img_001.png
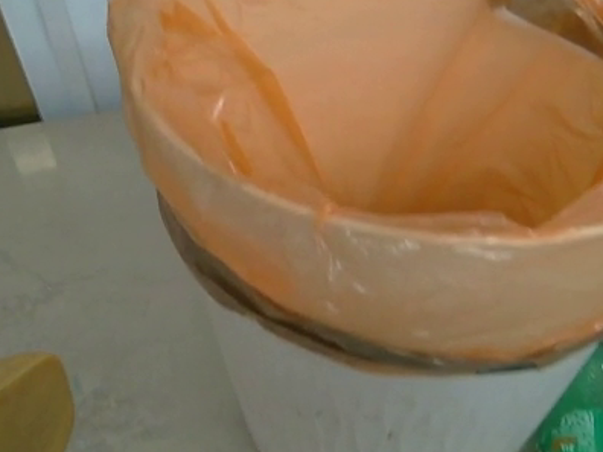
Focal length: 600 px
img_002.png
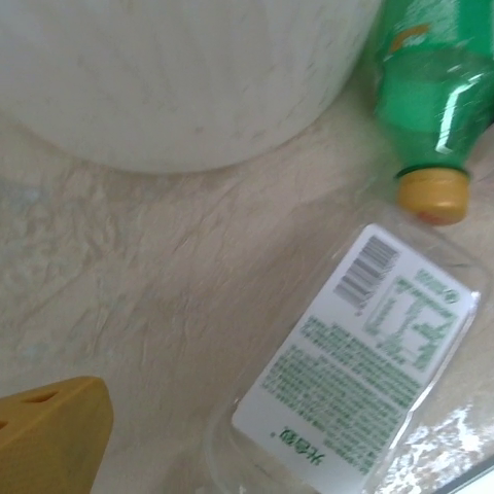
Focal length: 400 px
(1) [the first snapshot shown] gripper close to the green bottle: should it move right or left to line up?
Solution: right
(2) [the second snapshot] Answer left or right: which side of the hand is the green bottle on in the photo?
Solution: right
